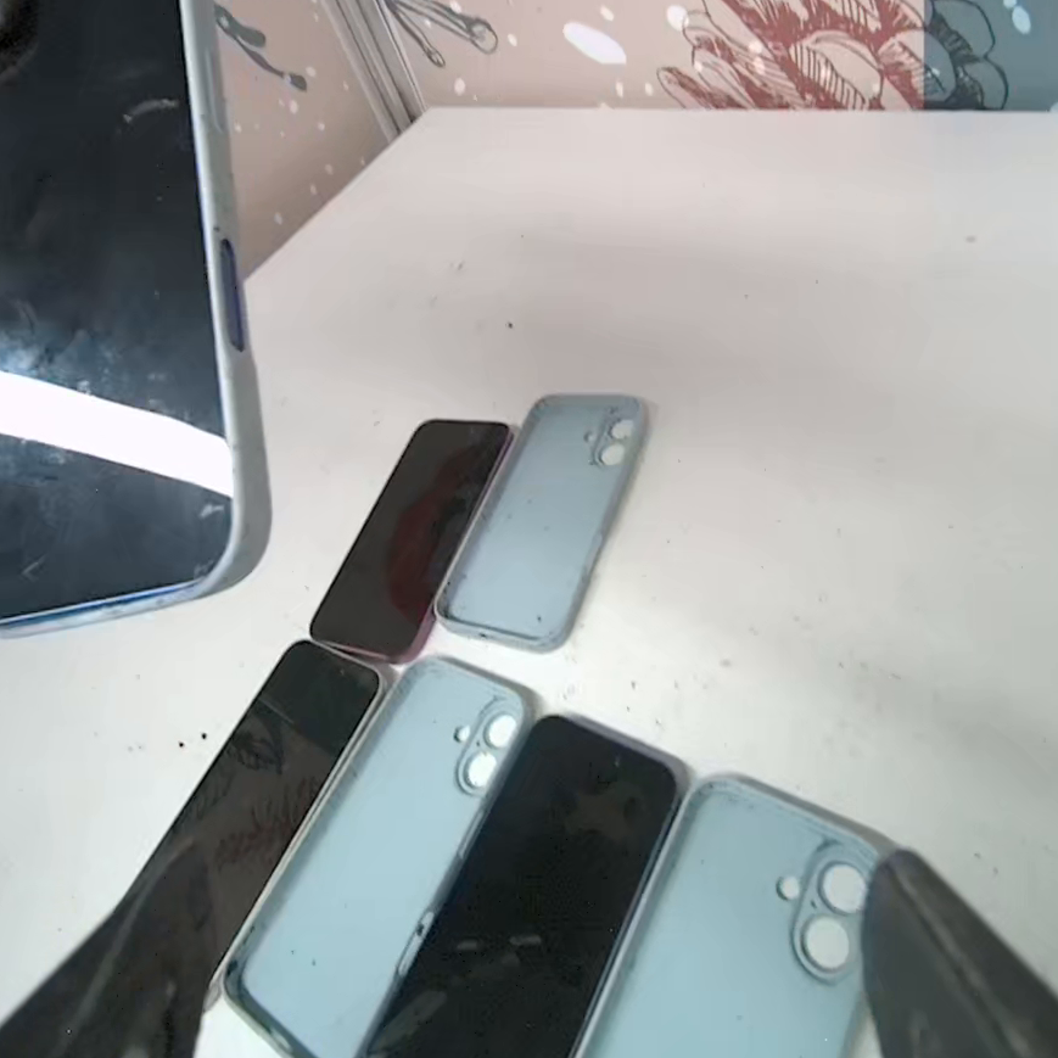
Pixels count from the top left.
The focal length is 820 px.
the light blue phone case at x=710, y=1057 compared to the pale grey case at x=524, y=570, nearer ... The light blue phone case.
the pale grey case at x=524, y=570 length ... 14.9 centimeters.
